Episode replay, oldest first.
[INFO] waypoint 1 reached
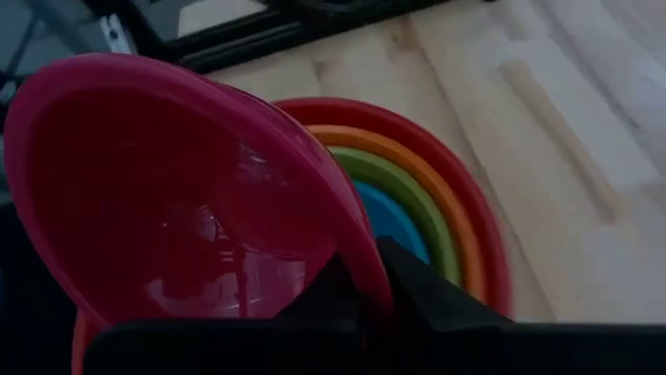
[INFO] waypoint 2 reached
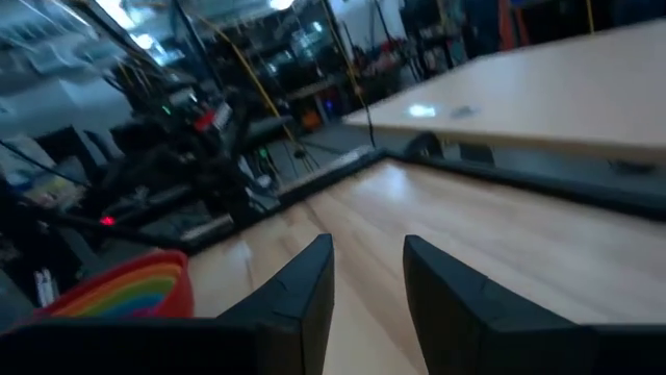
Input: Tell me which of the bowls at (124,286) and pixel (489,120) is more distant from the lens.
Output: pixel (489,120)
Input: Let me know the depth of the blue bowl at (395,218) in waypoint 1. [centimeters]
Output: 23.5
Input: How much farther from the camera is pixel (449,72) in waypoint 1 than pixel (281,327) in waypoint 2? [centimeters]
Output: 34.0
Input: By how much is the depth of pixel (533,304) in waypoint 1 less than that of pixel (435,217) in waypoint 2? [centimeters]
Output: 23.2
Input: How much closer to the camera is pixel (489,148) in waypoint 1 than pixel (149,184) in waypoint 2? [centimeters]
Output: 20.6
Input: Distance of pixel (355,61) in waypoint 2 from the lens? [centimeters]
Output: 456.9
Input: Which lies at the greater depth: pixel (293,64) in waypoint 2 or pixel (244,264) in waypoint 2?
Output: pixel (293,64) in waypoint 2
